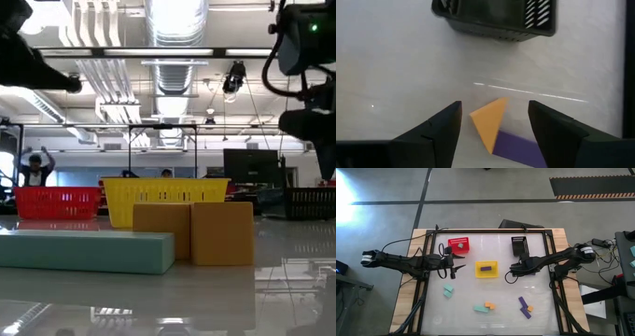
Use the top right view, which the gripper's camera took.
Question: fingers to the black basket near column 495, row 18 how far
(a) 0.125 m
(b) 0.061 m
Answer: (a)

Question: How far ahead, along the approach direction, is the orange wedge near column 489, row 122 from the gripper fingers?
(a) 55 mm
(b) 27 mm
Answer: (b)

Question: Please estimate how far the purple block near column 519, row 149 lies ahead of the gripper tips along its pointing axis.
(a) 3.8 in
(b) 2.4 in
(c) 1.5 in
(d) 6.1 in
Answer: (c)

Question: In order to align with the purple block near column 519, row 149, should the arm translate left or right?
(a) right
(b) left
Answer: (a)

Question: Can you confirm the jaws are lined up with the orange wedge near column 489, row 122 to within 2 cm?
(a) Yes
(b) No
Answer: (b)

